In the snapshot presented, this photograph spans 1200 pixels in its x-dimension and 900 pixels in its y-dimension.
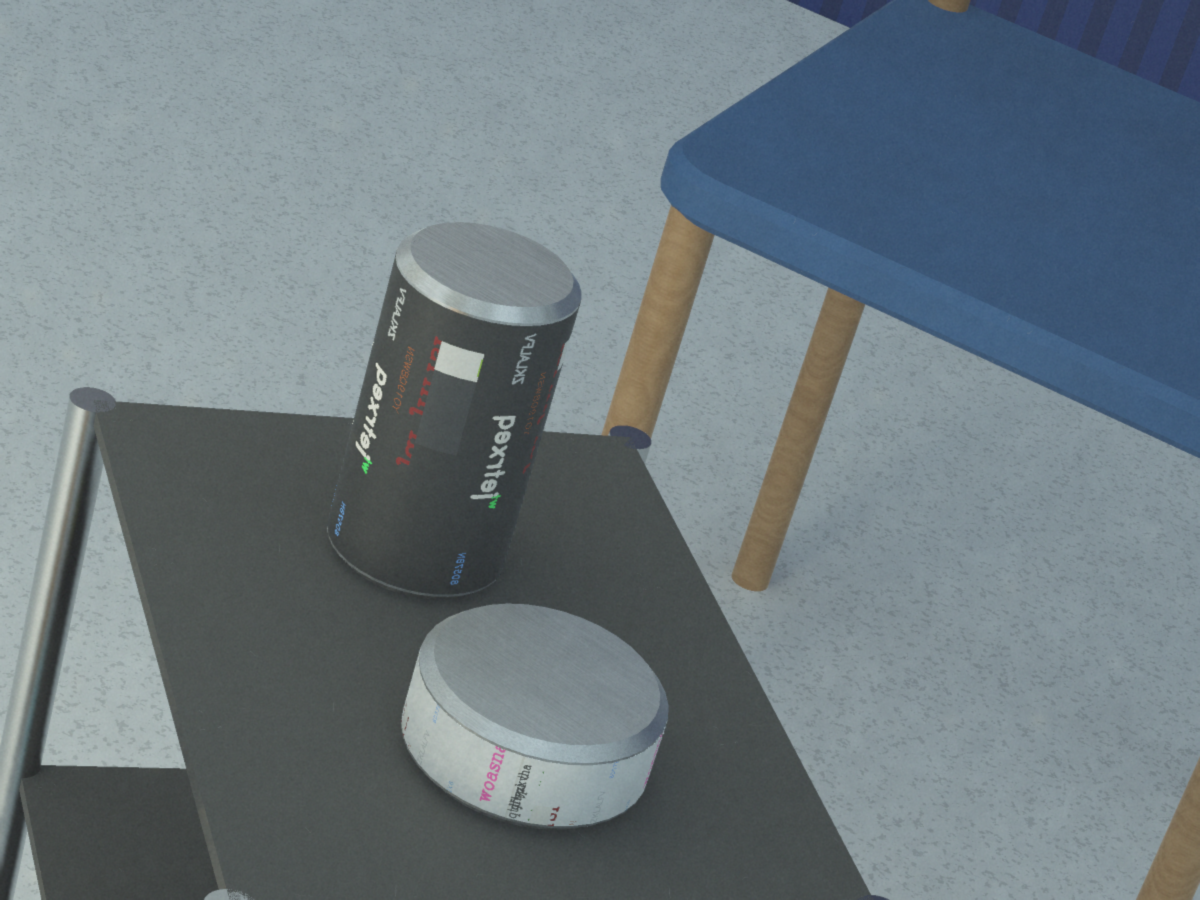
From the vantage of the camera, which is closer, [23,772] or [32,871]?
[23,772]

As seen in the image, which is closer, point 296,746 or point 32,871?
point 296,746

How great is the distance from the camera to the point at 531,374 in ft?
3.396

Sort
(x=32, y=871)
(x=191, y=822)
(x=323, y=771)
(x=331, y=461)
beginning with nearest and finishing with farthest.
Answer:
(x=323, y=771) → (x=331, y=461) → (x=191, y=822) → (x=32, y=871)

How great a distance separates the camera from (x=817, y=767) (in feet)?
6.565

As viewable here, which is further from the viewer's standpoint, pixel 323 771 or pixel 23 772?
pixel 23 772

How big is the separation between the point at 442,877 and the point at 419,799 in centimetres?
3.8

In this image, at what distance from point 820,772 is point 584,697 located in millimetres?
1028

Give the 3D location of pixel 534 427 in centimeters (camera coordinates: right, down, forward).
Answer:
(-2.3, -0.8, 105.5)

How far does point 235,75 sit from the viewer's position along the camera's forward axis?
2683 millimetres

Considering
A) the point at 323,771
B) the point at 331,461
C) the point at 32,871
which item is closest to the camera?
the point at 323,771

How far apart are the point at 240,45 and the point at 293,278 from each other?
0.428 m

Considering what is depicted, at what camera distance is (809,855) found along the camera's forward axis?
1.007 metres

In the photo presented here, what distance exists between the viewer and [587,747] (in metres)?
0.967

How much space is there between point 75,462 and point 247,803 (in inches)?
9.07

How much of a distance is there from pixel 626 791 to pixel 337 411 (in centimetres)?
127.1

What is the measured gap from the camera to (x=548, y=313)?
102.6 cm

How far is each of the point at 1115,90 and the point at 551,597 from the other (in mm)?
912

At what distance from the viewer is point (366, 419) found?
105.7cm

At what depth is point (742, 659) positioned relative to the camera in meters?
1.098

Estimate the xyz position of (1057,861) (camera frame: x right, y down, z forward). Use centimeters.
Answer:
(30.0, 27.0, 198.0)

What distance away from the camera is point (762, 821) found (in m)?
1.017

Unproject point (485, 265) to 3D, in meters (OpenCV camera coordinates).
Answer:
(-0.039, -0.064, 1.040)
